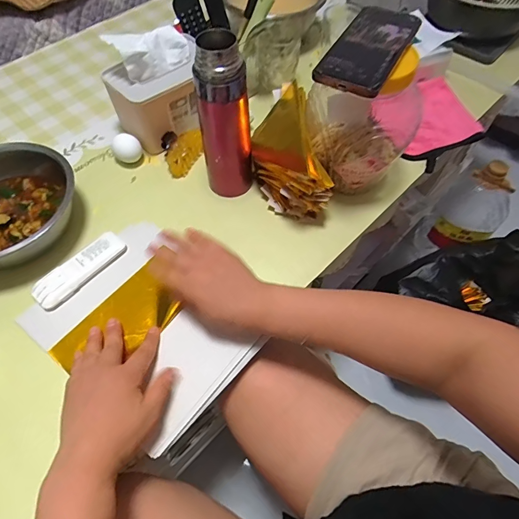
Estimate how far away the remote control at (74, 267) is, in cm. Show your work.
Opposite edges: (36, 302), (121, 239)
True size parallel to the image plane: about 14.0 cm
Size in pixels = sqrt((121 - 36)^2 + (302 - 239)^2) = 106 px
Focal length: about 370 px
Distance = focal length * true size / size in pixels = 370 * 14.0 / 106 = 48.9 cm
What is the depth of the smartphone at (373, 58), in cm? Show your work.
Opposite edges: (393, 11), (341, 91)
True size parallel to the image plane: about 11.0 cm
Size in pixels = sqrt((393 - 341)^2 + (91 - 11)^2) = 95 px
Distance = focal length * true size / size in pixels = 370 * 11.0 / 95 = 42.8 cm
